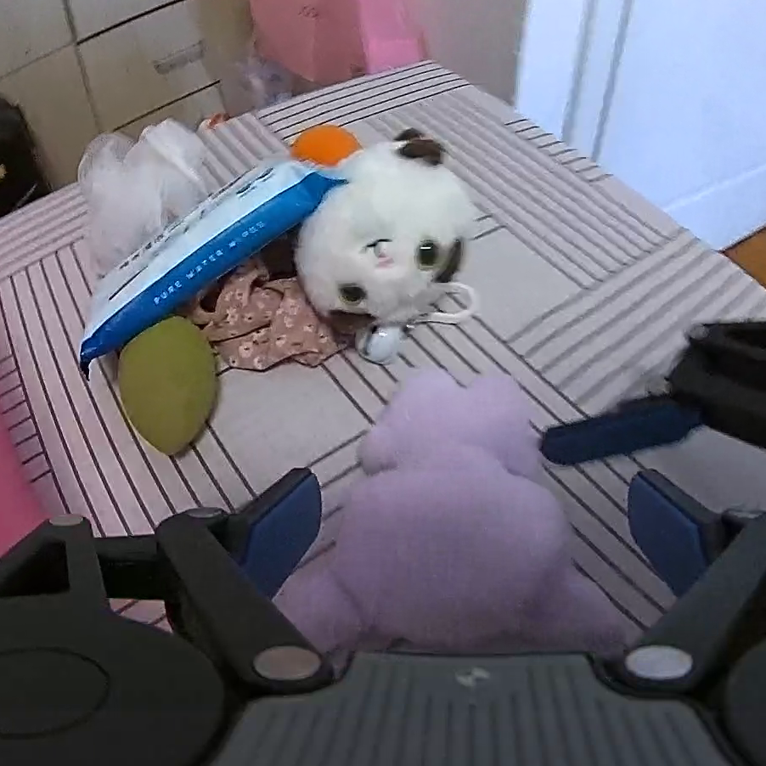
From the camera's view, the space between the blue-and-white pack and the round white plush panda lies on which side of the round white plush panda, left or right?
Left.
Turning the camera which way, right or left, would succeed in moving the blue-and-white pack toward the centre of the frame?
Left.
